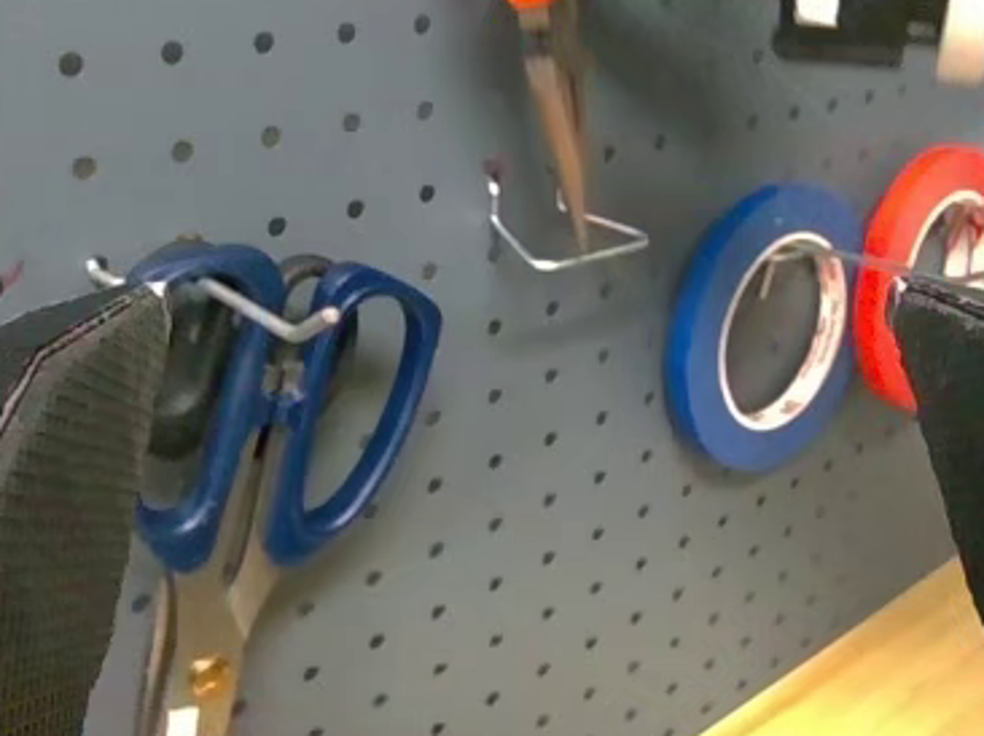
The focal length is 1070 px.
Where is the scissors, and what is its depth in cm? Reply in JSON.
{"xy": [246, 525], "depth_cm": 26.4}
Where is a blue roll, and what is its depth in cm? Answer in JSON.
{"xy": [775, 218], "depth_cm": 38.6}
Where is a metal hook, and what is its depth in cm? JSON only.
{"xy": [291, 331], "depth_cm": 24.9}
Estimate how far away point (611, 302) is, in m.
0.36
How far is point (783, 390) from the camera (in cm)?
43.1
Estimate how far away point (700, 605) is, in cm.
44.1
